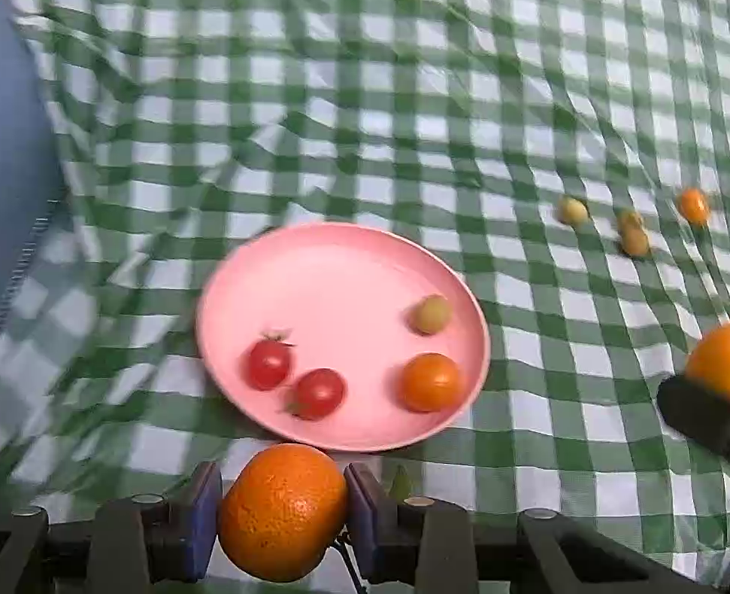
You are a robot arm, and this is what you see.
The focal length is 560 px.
The point at (x=238, y=44) — depth?

approximately 57.3 cm

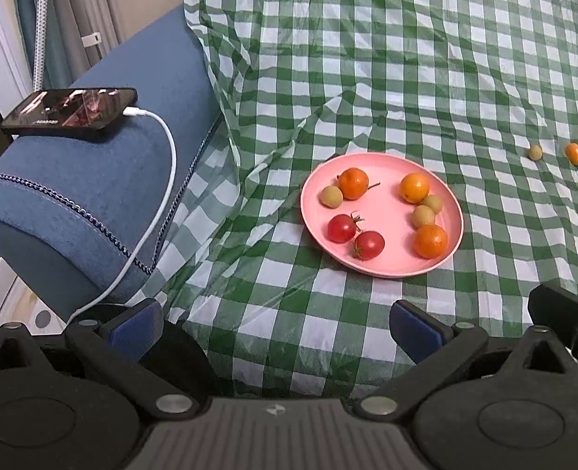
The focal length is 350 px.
The point at (x=431, y=270) — depth?

approximately 37.3 cm

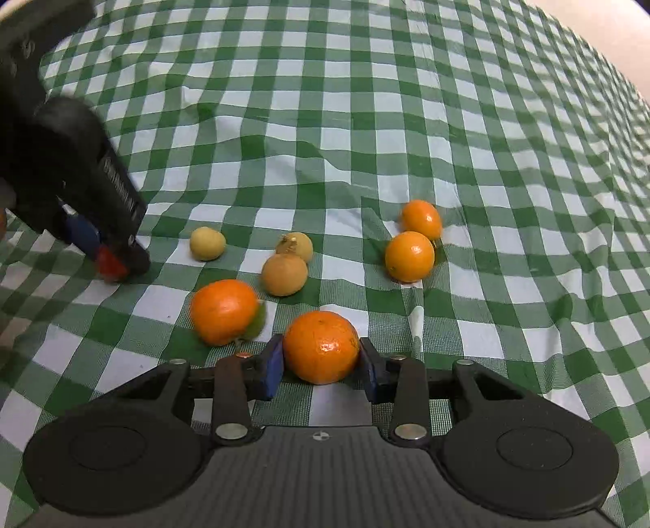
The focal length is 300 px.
The point at (x=217, y=338) — depth?

approximately 15.3 cm

